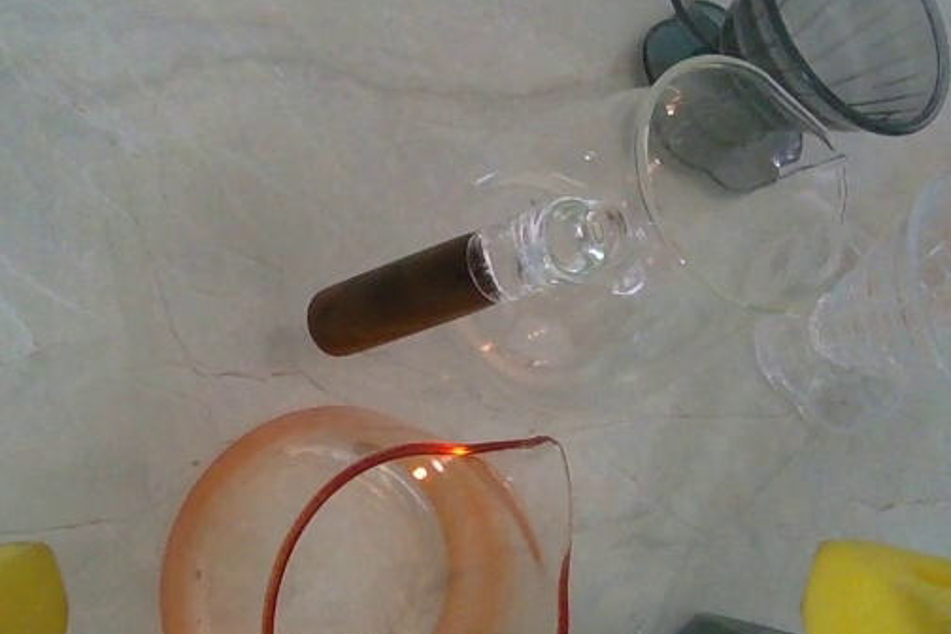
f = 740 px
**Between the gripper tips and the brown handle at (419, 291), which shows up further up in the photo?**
The brown handle at (419, 291) is further up in the photo.

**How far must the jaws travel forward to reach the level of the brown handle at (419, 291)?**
Around 0.111 m to go.

